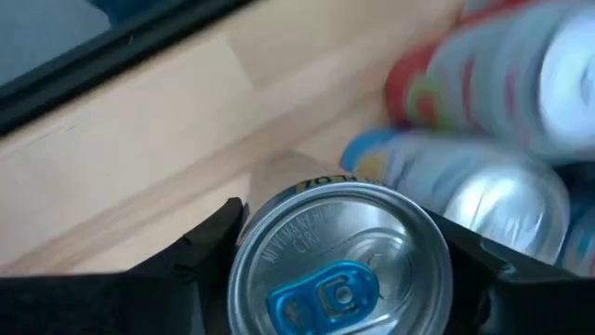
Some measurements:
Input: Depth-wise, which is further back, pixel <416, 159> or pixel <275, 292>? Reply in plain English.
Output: Out of pixel <416, 159> and pixel <275, 292>, the one further from the camera is pixel <416, 159>.
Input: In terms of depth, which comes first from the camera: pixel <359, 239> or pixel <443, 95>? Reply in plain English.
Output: Looking at pixel <359, 239> and pixel <443, 95>, what sits nearer the lens is pixel <359, 239>.
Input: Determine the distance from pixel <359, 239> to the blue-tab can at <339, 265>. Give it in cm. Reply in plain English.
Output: In the real scene, pixel <359, 239> and the blue-tab can at <339, 265> are separated by 0.8 cm, point to point.
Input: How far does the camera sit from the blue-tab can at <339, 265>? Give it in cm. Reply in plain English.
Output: The depth at the blue-tab can at <339, 265> is 7.0 cm.
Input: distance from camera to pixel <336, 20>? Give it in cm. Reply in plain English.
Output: The z-distance from the camera to pixel <336, 20> is 21.0 cm.
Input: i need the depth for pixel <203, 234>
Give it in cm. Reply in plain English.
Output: Pixel <203, 234> appears at a camera distance of 7.8 cm.
